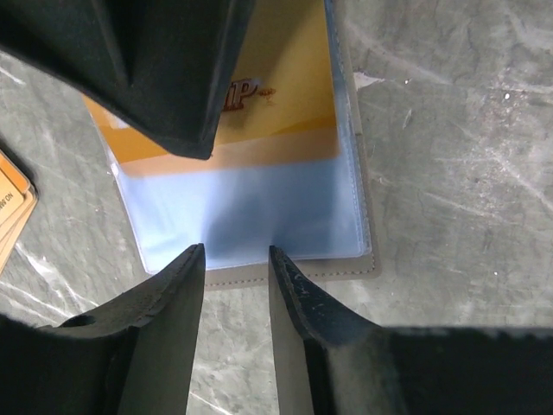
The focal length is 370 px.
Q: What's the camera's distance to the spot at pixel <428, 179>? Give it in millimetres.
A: 133 millimetres
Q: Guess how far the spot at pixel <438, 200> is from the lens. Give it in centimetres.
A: 13.5 centimetres
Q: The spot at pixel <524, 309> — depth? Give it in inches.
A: 5.7 inches
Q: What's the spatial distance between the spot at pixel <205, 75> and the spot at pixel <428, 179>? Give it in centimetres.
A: 8.8 centimetres
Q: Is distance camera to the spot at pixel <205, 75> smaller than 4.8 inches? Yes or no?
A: yes
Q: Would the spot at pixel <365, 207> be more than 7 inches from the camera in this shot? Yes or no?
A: no
